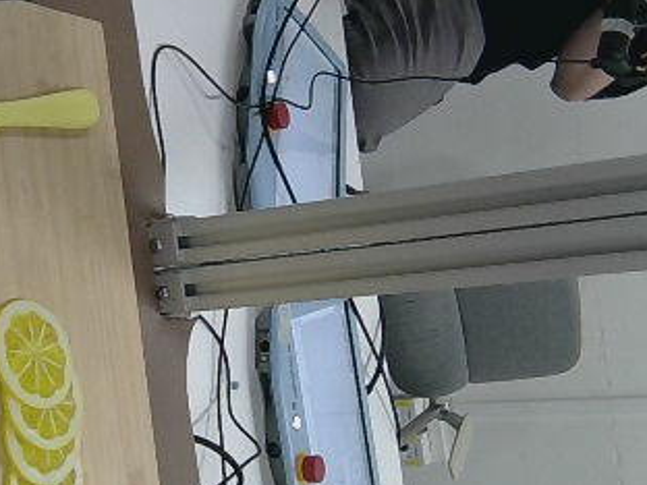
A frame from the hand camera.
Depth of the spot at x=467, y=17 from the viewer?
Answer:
Approximately 151.4 cm.
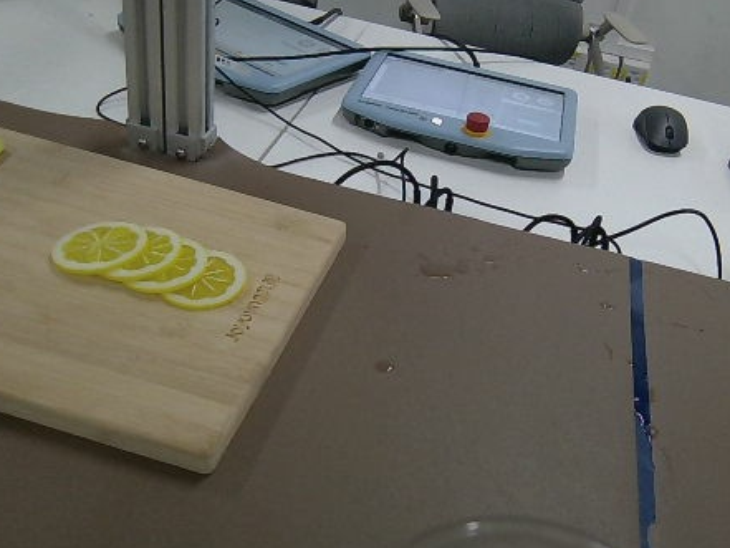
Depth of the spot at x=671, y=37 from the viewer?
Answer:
Approximately 234.6 cm.
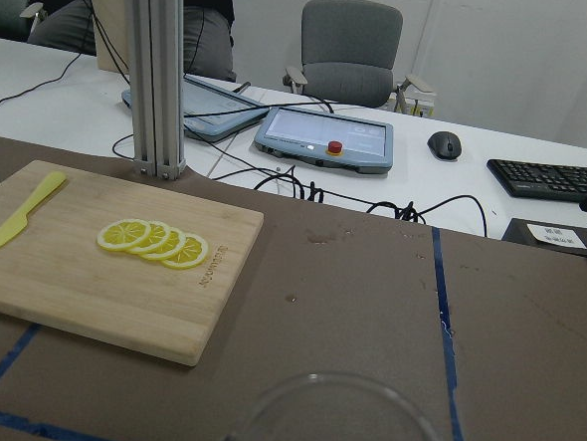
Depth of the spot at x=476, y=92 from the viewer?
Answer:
Approximately 242.9 cm.
